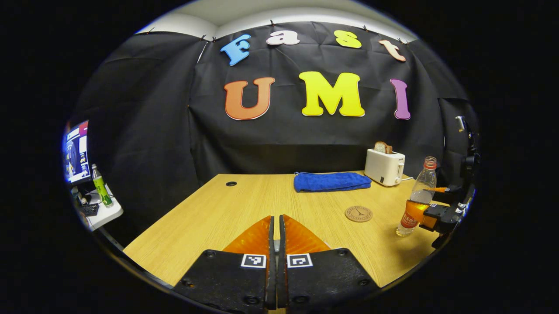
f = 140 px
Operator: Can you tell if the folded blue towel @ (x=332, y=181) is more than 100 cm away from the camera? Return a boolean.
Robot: false
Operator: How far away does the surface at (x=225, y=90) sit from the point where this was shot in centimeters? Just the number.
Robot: 73.1
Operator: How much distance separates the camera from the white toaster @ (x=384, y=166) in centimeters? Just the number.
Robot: 49.1
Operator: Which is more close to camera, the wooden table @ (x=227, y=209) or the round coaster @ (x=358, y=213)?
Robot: round coaster
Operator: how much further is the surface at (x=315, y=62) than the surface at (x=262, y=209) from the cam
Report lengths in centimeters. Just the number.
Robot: 17.9
